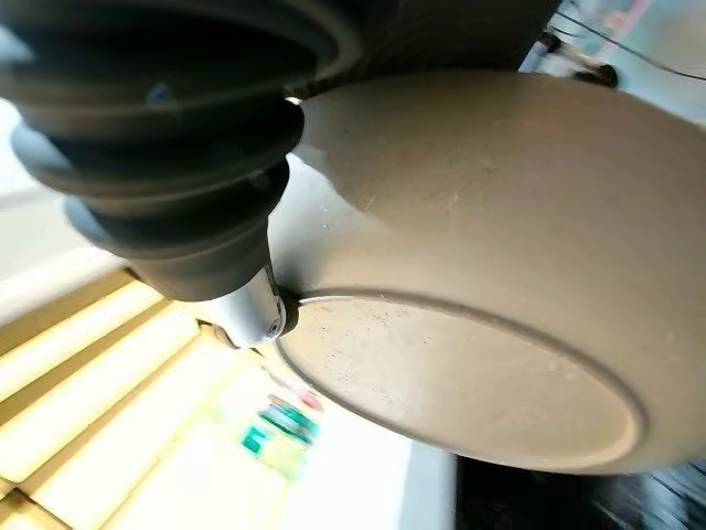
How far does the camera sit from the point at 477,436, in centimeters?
17.5 centimeters
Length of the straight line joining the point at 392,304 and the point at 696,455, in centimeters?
11.3 centimeters
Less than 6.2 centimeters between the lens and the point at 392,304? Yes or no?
No
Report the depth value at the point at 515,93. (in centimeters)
7.5 centimeters
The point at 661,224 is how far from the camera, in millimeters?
72 millimeters
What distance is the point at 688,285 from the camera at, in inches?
2.9 inches
